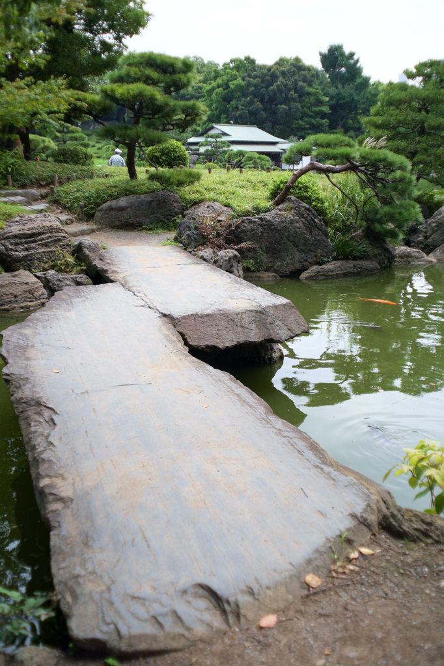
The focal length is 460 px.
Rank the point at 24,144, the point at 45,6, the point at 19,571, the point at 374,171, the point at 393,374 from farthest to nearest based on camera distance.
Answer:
1. the point at 24,144
2. the point at 374,171
3. the point at 45,6
4. the point at 393,374
5. the point at 19,571

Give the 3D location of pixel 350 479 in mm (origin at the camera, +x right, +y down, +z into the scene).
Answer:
(520, 594, 1841)

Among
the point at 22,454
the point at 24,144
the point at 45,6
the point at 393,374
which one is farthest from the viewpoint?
the point at 24,144

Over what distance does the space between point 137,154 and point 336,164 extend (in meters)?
17.3

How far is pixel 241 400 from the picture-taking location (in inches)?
97.0

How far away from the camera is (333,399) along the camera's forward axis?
128 inches

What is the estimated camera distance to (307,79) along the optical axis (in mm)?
36219

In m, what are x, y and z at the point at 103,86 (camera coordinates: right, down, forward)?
(-2.27, -4.71, 8.70)

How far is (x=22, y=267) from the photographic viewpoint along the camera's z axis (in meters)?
6.04

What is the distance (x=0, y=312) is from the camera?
5.30m

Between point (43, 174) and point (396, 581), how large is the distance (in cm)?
1235

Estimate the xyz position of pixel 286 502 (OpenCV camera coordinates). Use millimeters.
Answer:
(237, 627, 1683)

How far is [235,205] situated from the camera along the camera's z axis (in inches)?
341

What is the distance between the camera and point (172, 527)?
1.54 metres

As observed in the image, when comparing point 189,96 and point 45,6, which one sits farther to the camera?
point 189,96

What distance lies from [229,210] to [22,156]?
7593mm

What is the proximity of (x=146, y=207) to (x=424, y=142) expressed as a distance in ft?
25.8

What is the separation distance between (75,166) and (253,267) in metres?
7.94

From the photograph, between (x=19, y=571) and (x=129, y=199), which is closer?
(x=19, y=571)

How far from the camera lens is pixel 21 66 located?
8281mm

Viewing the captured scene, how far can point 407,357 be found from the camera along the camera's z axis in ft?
13.2

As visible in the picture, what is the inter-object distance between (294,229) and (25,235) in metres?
4.13

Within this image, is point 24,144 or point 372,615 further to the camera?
point 24,144
